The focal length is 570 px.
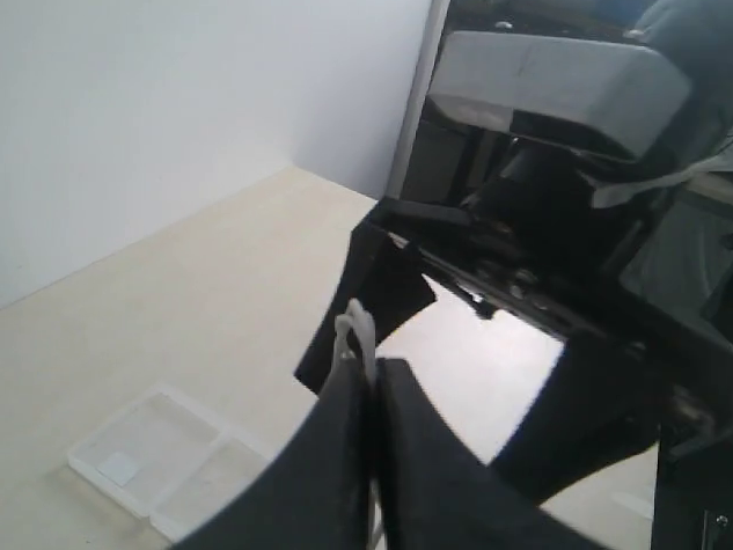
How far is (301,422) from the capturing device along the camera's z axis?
1.952ft

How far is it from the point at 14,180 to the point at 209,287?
0.25m

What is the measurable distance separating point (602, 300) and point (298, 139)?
933mm

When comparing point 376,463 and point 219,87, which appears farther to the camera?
point 219,87

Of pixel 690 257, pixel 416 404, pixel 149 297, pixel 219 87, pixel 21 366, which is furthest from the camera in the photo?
pixel 690 257

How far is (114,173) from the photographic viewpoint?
0.70 m

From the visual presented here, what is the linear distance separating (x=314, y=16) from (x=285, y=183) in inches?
11.15

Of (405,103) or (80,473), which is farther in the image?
(405,103)

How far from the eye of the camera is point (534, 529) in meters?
0.06

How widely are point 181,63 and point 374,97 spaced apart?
2.060 ft

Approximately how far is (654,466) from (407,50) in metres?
1.02

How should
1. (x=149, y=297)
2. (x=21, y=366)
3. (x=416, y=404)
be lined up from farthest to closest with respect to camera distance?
1. (x=149, y=297)
2. (x=21, y=366)
3. (x=416, y=404)

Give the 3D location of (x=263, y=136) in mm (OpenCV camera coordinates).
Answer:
(-174, -234, 950)

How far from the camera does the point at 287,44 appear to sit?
35.52 inches

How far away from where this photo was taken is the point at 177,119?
75.8 cm

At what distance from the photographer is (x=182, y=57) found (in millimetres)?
716

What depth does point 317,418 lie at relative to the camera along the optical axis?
0.300ft

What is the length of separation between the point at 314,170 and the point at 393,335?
0.54m

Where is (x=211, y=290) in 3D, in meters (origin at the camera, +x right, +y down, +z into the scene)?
(-0.200, 0.019, 0.736)

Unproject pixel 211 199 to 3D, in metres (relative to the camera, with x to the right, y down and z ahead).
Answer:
(-0.246, -0.120, 0.899)

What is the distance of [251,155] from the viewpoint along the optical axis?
944 millimetres

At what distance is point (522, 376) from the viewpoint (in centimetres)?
71.8

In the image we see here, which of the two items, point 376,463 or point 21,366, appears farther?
point 21,366
